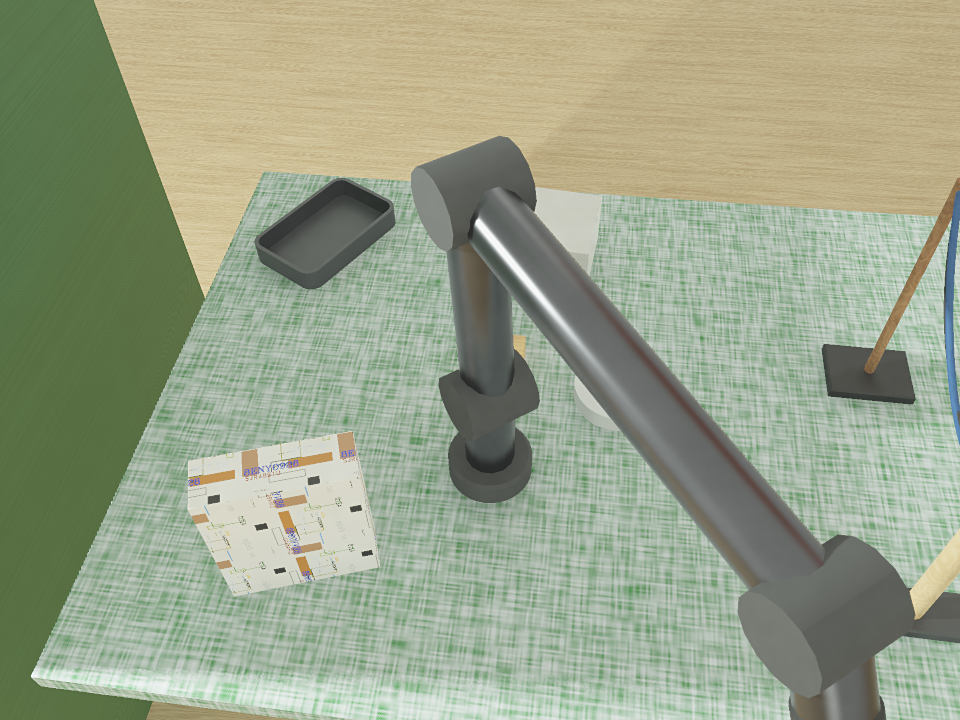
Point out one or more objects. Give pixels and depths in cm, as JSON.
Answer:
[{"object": "box", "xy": [284, 513], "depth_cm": 84.4}]

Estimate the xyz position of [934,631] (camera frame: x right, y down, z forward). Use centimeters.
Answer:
(46.0, 27.4, 88.9)

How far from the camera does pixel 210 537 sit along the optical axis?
0.849 m

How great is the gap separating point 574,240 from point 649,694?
0.579 metres

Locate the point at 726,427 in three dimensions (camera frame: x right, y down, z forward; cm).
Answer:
(30.1, 8.2, 107.5)

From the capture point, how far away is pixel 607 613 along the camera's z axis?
0.925 m

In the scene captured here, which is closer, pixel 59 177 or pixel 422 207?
pixel 422 207

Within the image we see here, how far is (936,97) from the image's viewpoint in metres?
2.795

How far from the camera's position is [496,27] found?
3.125 meters

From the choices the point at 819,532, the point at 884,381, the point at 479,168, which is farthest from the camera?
the point at 884,381

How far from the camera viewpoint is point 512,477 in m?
0.994

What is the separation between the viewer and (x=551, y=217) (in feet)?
3.956

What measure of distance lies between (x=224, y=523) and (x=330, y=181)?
667 millimetres

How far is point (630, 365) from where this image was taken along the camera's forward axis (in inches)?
25.08

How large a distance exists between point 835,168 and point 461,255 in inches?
84.66

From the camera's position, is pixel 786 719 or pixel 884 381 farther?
pixel 884 381

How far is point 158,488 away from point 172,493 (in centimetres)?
1.9

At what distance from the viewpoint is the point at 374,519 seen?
3.291 feet
